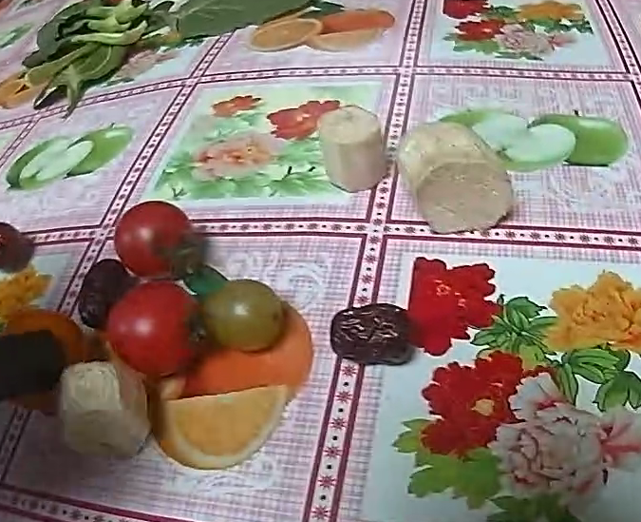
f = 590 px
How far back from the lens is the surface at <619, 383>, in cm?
15.8 cm

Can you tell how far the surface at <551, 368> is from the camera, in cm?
16.8 cm

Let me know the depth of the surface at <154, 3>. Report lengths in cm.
46.0 cm

